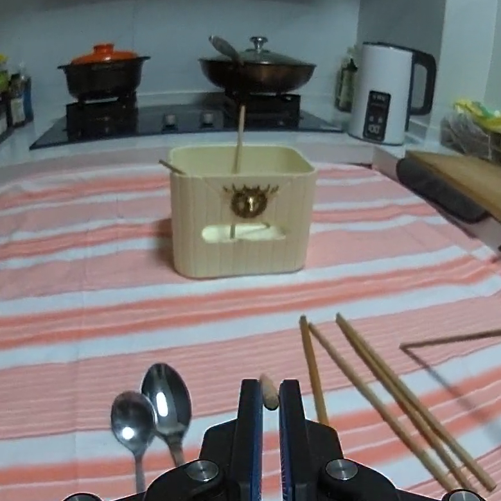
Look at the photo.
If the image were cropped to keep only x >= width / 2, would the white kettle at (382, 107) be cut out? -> No
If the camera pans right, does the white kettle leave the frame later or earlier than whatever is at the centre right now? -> Later
